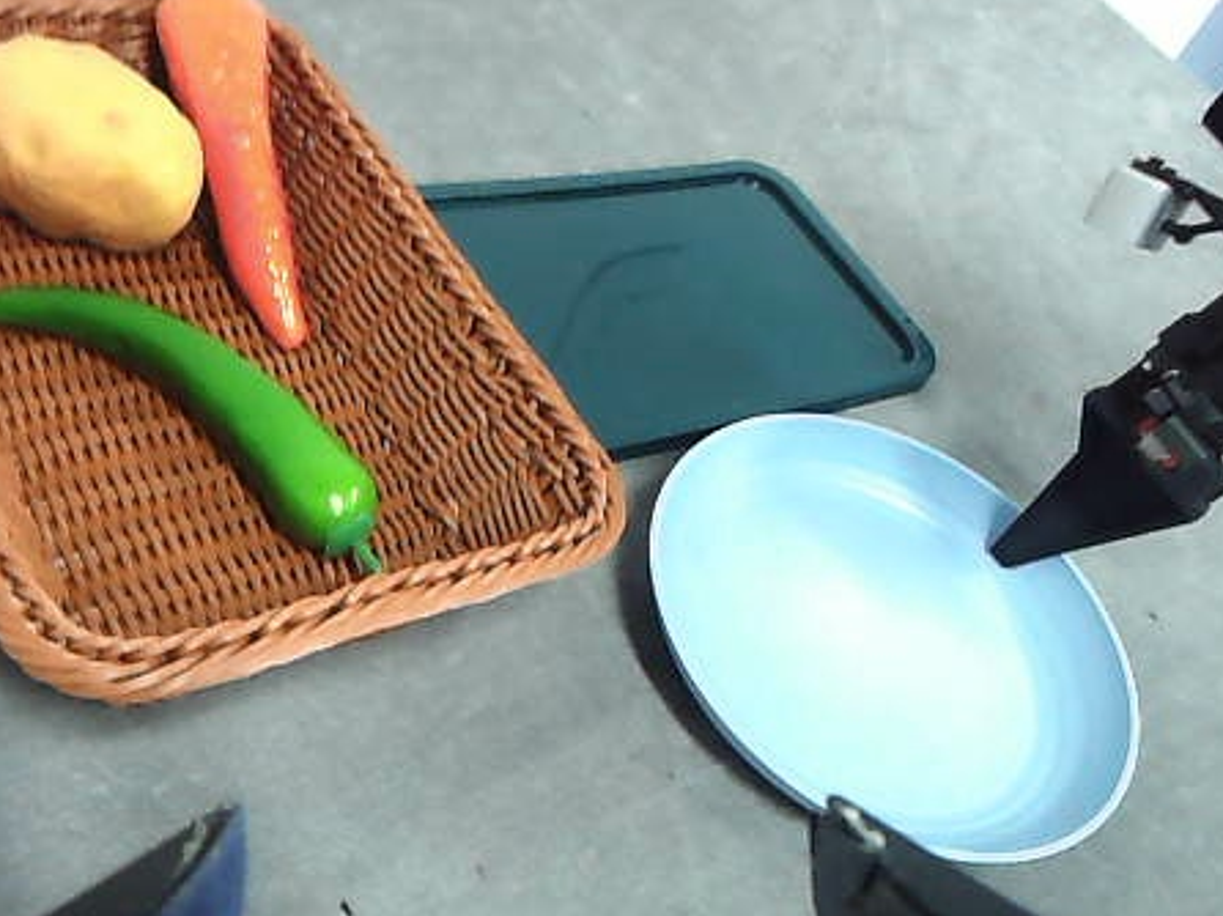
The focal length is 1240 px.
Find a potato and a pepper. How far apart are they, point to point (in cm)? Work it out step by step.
Potato: at (58, 135), depth: about 41.0 cm
Pepper: at (313, 486), depth: about 38.5 cm
Gap across the image: about 14.6 cm
Depth gap = 41.0 - 38.5 = 2.5 cm
Distance = sqrt(gap across the image^2 + depth gap^2) = sqrt(14.6^2 + 2.5^2) = 14.8 cm
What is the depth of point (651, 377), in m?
0.53
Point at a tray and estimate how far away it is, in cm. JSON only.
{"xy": [692, 300], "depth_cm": 57.4}
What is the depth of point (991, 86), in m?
0.83
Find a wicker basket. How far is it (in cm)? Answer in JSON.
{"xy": [124, 569], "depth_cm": 38.0}
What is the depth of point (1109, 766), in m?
0.46
